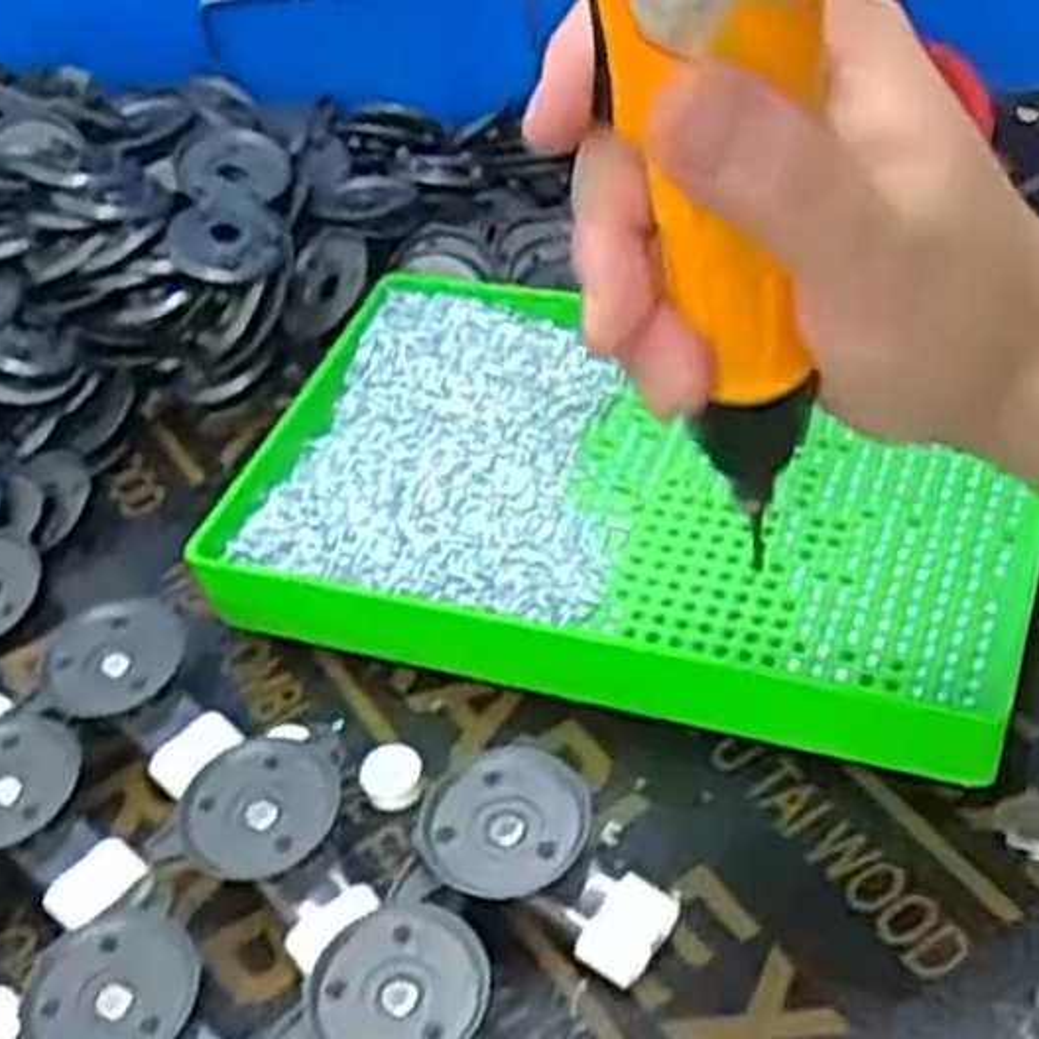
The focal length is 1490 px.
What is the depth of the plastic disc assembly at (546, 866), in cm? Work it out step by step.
Edges: (438, 782), (677, 924)
True size ≈ 7.2 cm
Apparent size = √((677 - 438)² + (924 - 782)²) = 278 px
Depth = focal length × true size / apparent size = 1490 × 7.2 / 278 = 38.6 cm
